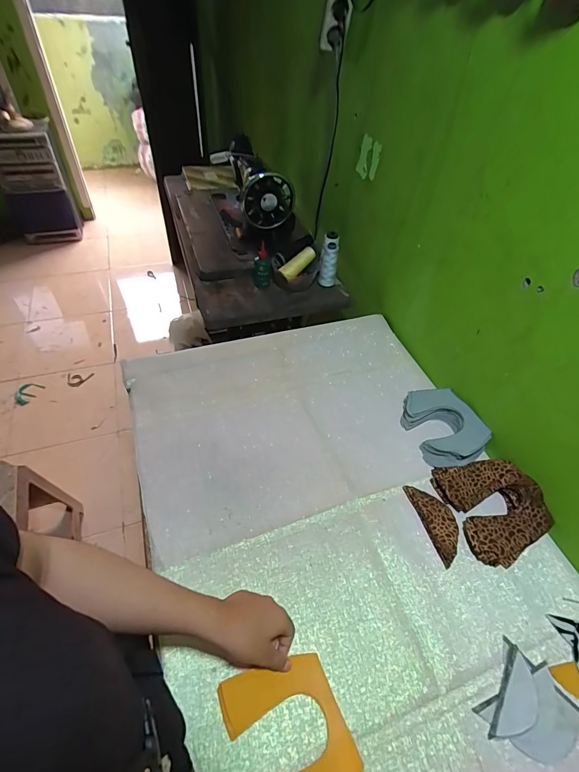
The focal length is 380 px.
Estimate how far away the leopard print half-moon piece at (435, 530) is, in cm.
60.1
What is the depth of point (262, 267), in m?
0.963
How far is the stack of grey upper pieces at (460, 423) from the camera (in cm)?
71.1
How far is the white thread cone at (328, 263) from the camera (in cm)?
98.7
